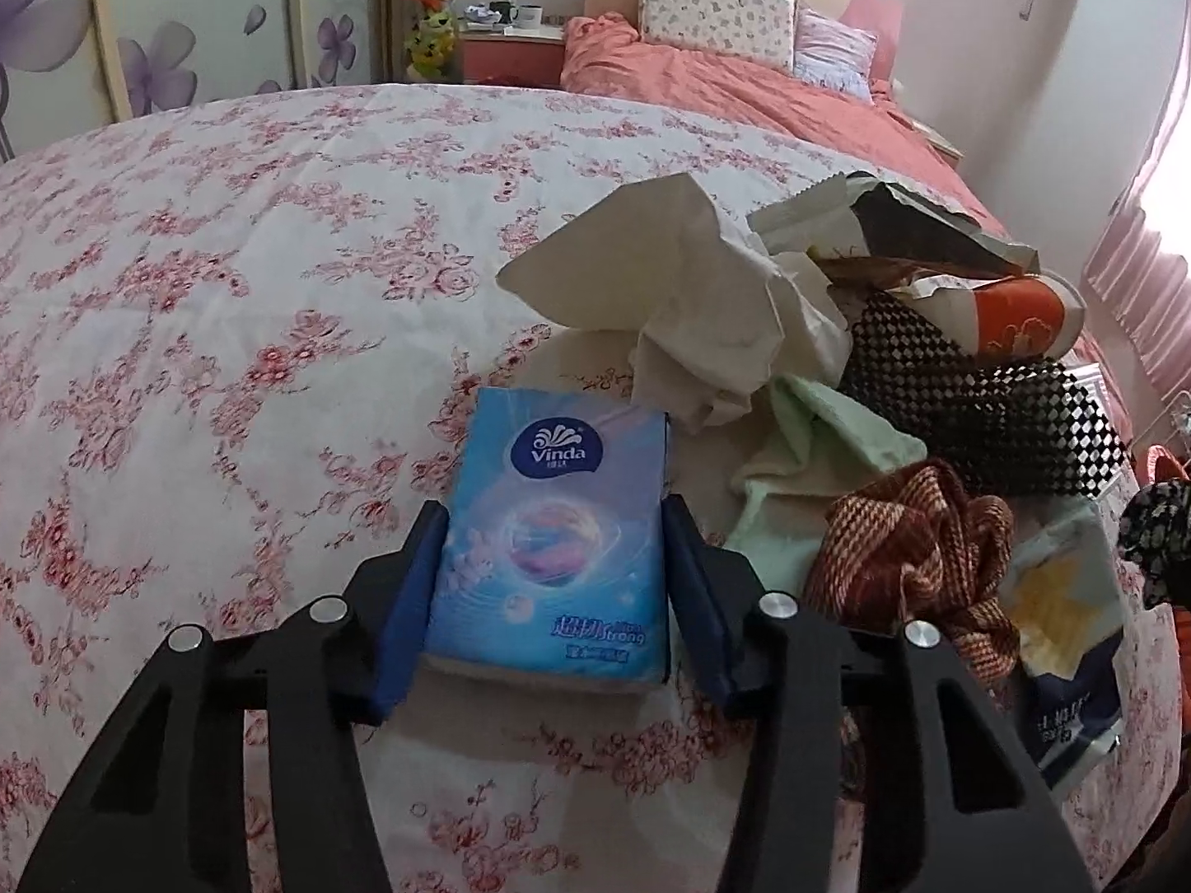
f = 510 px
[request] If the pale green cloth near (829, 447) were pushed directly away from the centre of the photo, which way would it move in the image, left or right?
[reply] Right
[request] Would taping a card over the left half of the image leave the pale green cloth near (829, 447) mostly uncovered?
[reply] Yes
